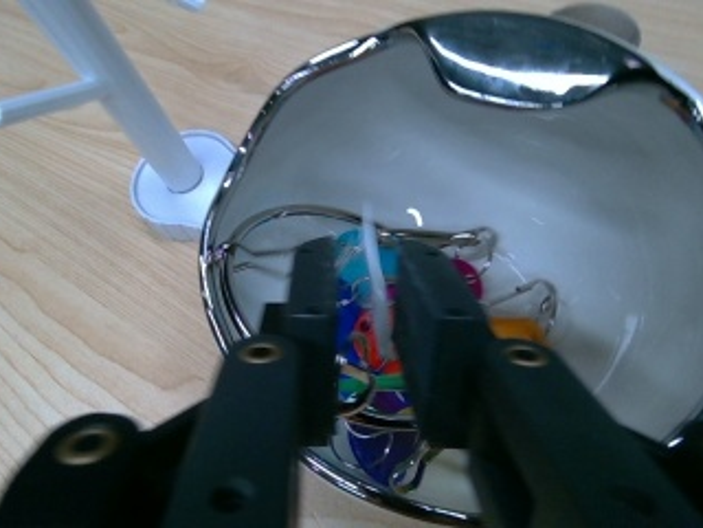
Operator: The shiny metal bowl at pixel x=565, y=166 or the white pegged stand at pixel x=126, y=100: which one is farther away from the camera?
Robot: The white pegged stand.
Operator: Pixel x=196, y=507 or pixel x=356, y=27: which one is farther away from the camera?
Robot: Pixel x=356, y=27.
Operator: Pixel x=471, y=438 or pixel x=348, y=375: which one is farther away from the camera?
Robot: Pixel x=348, y=375.
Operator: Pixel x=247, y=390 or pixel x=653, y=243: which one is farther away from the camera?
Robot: Pixel x=653, y=243.
